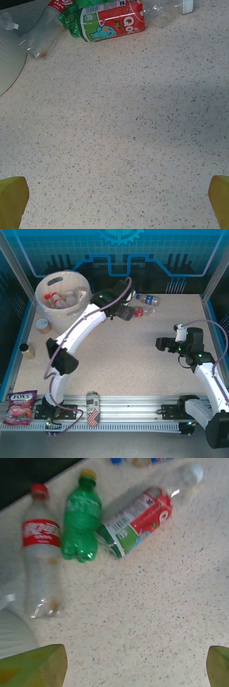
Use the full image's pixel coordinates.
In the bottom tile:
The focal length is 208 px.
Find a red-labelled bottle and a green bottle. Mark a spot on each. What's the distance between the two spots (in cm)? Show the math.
Red-labelled bottle: at (138, 516), depth ≈ 30.6 cm
Green bottle: at (80, 524), depth ≈ 32.7 cm
Gap across the image ≈ 9.2 cm
Depth gap = 32.7 - 30.6 = 2.1 cm
Distance = √(gap across the image² + depth gap²) = √(9.2² + 2.1²) = 9.4 cm
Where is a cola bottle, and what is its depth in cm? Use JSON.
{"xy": [41, 569], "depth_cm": 34.4}
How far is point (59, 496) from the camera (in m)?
0.408
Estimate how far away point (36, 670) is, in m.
0.068
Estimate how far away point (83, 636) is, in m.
0.347
